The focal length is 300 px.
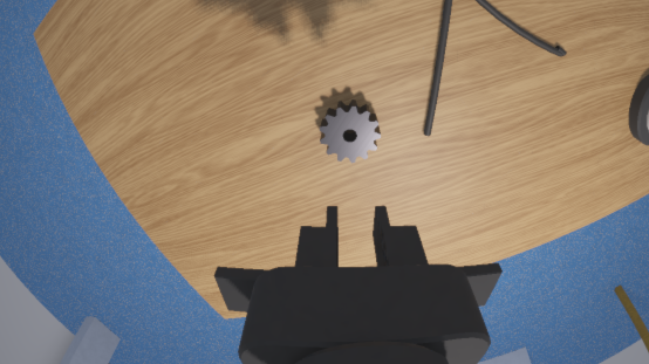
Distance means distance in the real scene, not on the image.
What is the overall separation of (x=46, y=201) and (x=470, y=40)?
7.620 feet

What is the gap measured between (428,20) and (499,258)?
0.305 m

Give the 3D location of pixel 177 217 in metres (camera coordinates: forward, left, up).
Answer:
(0.347, 0.184, -0.044)

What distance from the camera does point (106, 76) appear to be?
255mm

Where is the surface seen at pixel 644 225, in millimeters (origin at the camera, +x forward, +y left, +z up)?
(1137, -2049, -298)

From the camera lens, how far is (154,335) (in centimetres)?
211.0

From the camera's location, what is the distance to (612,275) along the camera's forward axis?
1.379m

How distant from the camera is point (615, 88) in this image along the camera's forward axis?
0.687ft

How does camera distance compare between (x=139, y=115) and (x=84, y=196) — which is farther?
(x=84, y=196)

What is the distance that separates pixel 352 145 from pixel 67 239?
7.577 feet

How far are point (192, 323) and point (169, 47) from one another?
2134 mm

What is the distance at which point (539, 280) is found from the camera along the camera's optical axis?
1.390 m

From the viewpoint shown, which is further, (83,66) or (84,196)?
(84,196)

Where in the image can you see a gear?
(349, 141)

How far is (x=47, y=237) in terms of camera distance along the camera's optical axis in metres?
1.616

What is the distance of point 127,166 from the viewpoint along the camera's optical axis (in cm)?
31.4

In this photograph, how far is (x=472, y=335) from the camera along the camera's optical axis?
0.241 ft
